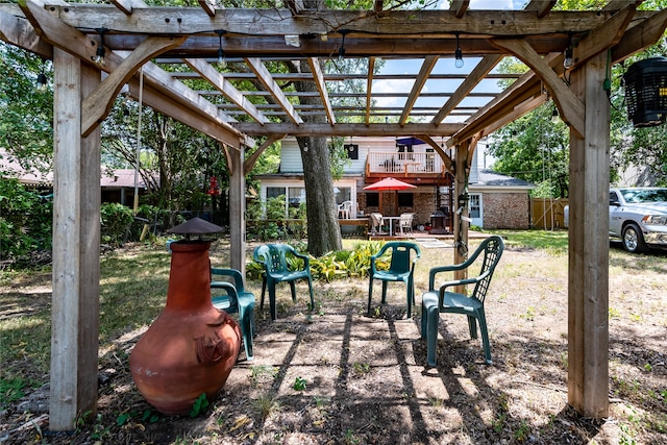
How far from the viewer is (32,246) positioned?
632 centimetres

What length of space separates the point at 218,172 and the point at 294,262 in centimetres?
1020

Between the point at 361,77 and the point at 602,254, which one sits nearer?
the point at 602,254

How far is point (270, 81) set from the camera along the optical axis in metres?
3.02

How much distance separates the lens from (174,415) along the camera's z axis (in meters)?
2.10

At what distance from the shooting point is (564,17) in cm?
201

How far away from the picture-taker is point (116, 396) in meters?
2.33

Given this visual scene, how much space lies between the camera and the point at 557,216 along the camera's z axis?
611 inches

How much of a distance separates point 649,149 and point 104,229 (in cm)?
1874

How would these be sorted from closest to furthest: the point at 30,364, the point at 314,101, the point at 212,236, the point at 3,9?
the point at 3,9, the point at 30,364, the point at 314,101, the point at 212,236

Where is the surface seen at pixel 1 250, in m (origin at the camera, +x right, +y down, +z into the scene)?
(-6.34, 0.54, 6.18)

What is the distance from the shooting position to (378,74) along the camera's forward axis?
9.81ft

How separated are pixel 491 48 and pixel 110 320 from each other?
15.6 ft

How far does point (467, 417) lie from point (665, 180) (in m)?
15.6

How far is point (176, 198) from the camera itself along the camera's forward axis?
12484 millimetres

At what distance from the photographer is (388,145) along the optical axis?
15.5 m

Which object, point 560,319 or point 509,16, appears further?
point 560,319

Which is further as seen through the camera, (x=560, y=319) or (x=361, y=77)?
(x=560, y=319)

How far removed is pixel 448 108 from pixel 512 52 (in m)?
1.77

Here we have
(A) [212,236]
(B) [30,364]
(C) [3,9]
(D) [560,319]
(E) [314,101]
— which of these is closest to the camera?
(C) [3,9]

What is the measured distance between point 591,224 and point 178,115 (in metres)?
3.63

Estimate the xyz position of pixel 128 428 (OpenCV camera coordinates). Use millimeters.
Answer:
(-1259, 1268, 1987)

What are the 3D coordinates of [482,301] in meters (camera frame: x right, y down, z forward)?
(1.36, 0.73, 2.97)
